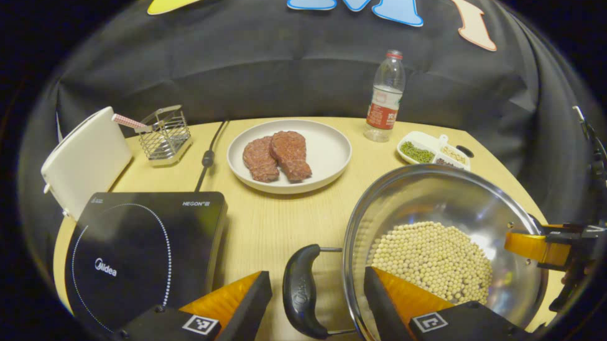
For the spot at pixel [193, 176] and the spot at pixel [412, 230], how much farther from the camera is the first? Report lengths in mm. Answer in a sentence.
The gap is 108mm.
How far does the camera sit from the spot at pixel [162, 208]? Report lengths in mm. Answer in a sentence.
The spot at pixel [162, 208] sits about 190mm away.
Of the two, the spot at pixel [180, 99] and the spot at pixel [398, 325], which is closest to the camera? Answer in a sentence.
The spot at pixel [398, 325] is the nearer one.
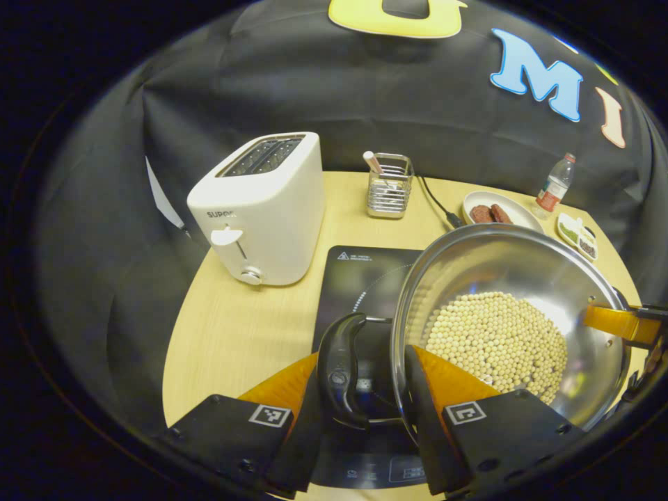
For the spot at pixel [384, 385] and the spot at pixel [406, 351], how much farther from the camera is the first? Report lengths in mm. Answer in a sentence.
The gap is 50mm.
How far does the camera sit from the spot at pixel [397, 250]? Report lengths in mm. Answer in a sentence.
The spot at pixel [397, 250] sits about 297mm away.
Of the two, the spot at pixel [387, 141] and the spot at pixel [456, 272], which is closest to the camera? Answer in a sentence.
The spot at pixel [456, 272] is the nearer one.
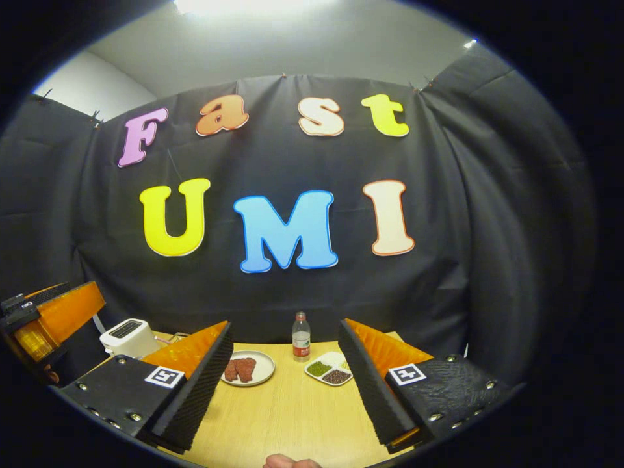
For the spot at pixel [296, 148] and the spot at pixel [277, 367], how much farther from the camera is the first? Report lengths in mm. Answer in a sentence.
The gap is 171mm.
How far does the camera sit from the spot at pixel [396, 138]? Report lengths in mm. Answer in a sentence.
The spot at pixel [396, 138] sits about 775mm away.
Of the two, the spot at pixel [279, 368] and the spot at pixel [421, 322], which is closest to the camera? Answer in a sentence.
The spot at pixel [279, 368] is the nearer one.
